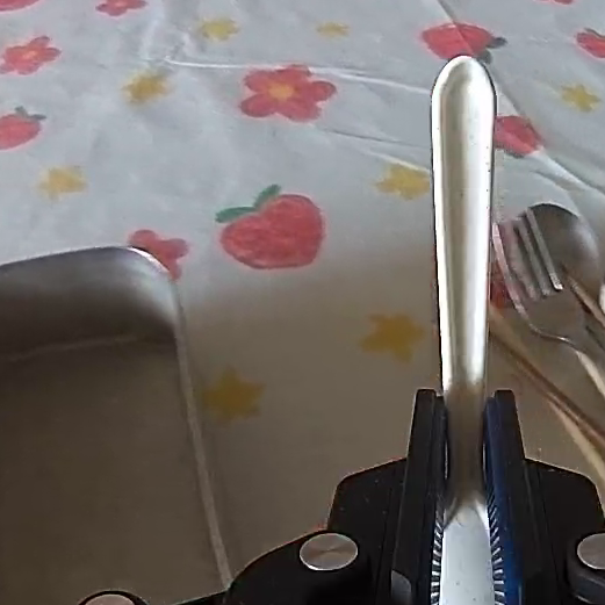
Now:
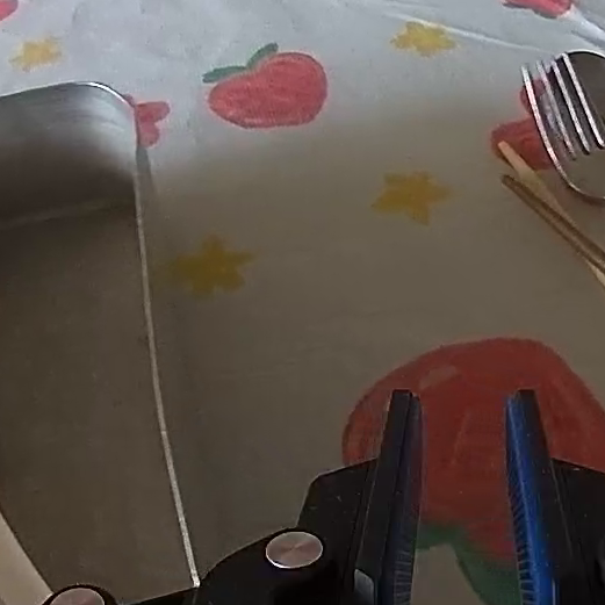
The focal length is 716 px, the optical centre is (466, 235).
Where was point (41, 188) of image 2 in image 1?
[83, 325]
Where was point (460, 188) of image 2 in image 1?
[437, 328]
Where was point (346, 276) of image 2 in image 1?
[343, 406]
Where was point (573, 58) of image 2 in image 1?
[535, 211]
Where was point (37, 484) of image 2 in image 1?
[97, 575]
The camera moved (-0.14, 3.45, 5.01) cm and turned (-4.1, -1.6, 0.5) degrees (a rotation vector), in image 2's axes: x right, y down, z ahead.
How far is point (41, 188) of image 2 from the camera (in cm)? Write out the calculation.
In image 1: (83, 325)
Lens distortion: too large to triangulate
Depth ~ 21.0 cm
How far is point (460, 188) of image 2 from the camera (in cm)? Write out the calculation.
In image 1: (437, 328)
Lens distortion: small
With the camera's turn undone = (437, 328) rotated by (4.1, 1.6, -0.5) degrees = (458, 276)
Shift in y = 276 - 188 = 88 px
Pixels from centre = 276 - 235 = 41 px
Depth = (focal length * move down - pixels from centre * move ahead) / shift = (716 * 3.45 - 41 * 5.01) / 88 = (2470.2 - 205.41) / 88 = 2264.79 / 88 = 25.7 cm
